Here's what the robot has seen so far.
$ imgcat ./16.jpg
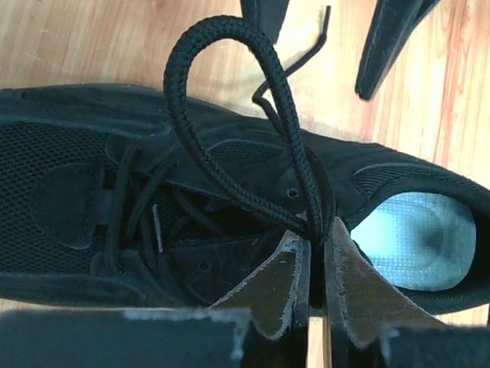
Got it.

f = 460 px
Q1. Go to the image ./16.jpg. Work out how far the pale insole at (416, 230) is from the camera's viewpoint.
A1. ~23.5 centimeters

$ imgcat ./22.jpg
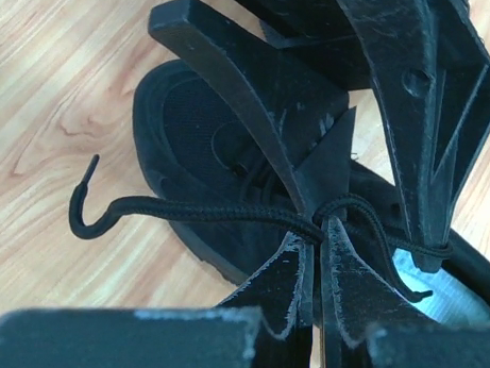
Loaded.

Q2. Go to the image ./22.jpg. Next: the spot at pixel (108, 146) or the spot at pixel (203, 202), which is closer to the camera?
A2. the spot at pixel (203, 202)

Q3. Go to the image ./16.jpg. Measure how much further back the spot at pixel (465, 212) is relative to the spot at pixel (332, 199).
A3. ~7.3 centimeters

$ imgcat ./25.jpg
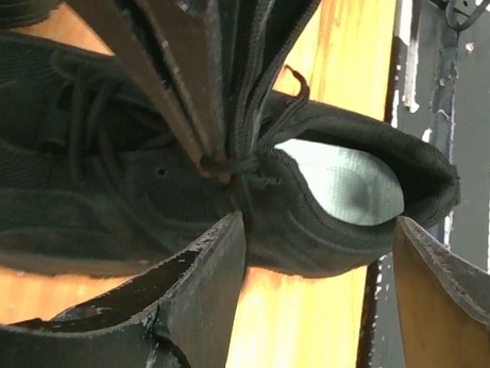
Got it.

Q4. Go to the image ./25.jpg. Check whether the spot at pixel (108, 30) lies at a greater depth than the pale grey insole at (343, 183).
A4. no

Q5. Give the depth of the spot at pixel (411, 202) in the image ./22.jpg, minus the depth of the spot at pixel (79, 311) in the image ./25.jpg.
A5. 7.0 centimeters

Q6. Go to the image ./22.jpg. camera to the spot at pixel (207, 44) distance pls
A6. ~15.4 centimeters

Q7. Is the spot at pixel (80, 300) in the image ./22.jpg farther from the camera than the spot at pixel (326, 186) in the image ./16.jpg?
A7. yes

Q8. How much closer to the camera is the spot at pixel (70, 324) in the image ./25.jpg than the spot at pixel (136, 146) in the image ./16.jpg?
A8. 10.6 centimeters

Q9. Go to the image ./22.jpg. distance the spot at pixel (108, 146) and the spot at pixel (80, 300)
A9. ~10.0 centimeters

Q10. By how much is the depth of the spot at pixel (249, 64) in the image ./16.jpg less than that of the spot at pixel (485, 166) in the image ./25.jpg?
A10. 11.8 centimeters

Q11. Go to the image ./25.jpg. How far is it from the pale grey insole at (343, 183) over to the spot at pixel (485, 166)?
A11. ~20.5 centimeters

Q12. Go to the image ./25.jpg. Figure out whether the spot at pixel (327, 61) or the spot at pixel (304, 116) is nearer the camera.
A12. the spot at pixel (304, 116)

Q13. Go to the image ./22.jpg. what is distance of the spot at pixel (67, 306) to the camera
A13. ~30.8 centimeters

